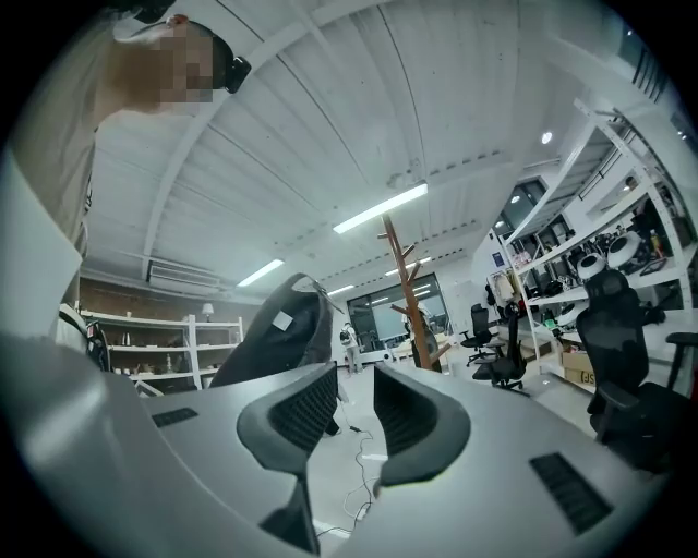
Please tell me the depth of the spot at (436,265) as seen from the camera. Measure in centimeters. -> approx. 484.5 centimeters
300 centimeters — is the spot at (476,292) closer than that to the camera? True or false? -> false
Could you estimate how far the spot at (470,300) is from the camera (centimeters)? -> approx. 424.8 centimeters
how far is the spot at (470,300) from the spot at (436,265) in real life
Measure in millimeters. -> approx. 1473 millimeters
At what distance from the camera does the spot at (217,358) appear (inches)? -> approx. 105.3 inches
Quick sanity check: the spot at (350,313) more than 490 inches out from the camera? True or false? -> false
